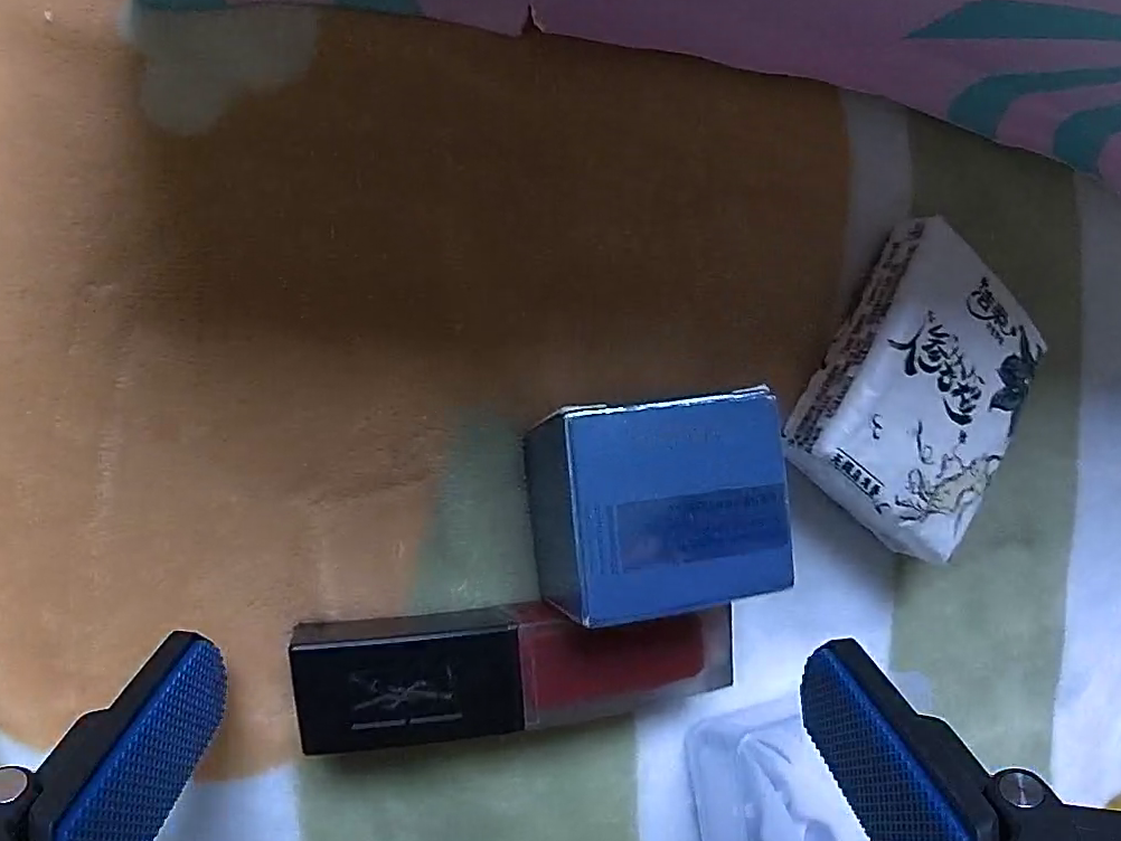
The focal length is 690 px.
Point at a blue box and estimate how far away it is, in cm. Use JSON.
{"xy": [656, 506], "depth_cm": 10.3}
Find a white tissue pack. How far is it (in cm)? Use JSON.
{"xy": [904, 421], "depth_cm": 12.2}
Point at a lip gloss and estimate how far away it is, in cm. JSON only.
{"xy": [506, 668], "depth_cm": 11.5}
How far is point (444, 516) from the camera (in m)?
0.125
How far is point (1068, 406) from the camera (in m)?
0.158
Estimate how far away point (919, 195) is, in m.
0.144
